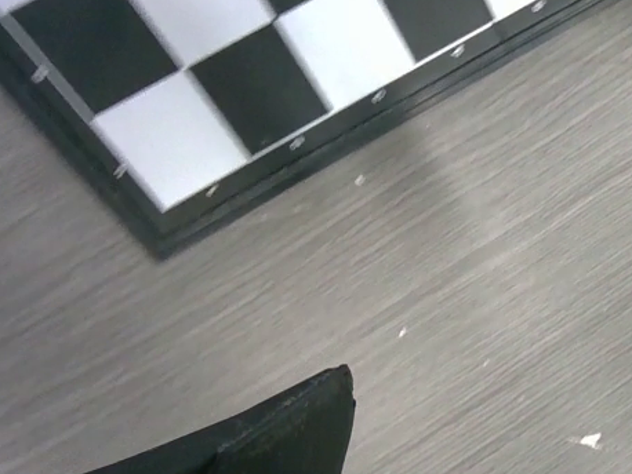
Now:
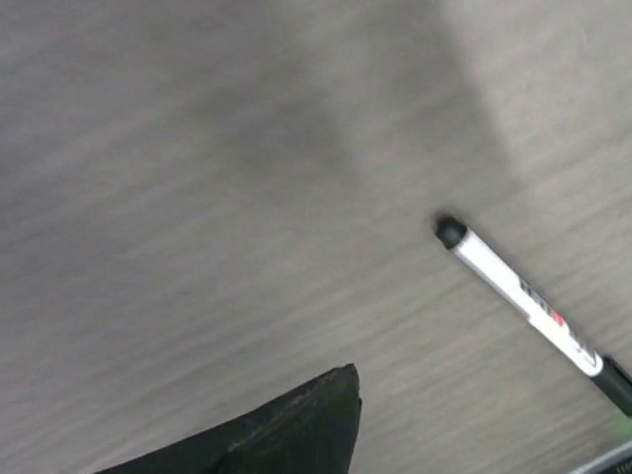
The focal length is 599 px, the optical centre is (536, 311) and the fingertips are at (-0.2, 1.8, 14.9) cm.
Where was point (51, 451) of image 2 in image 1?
out of view
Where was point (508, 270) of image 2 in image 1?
out of view
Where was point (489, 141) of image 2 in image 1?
[360, 436]
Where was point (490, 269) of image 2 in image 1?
out of view
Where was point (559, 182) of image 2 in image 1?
[418, 453]
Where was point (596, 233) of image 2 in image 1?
out of view
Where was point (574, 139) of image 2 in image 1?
[423, 425]
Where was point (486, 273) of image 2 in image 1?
out of view
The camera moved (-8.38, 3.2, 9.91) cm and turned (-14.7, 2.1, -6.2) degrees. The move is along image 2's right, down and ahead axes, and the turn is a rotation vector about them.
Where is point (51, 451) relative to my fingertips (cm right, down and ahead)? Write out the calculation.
Same point in image 1: out of view, so can't triangulate
Estimated depth ≈ 21.5 cm
Right of the camera ≈ -17.7 cm
Down from the camera ≈ 5.1 cm
Offset = (right, down, depth) - fingertips = (-17.7, 5.1, 21.5) - (-0.2, 1.8, 14.9) = (-17.5, 3.3, 6.6) cm
Between the fingers? no
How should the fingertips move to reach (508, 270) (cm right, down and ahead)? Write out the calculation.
Same point in image 1: out of view, so can't triangulate
Estimated depth ≈ 22.0 cm
Right of the camera = (x - centre x) * depth / focal length = (508 - 536) * 22.0 / 599 = -1.0 cm
Down from the camera = (y - centre y) * depth / focal length = (270 - 311) * 22.0 / 599 = -1.5 cm
Offset = (right, down, depth) - fingertips = (-1.0, -1.5, 22.0) - (-0.2, 1.8, 14.9) = (-0.8, -3.3, 7.1) cm
Between the fingers? no
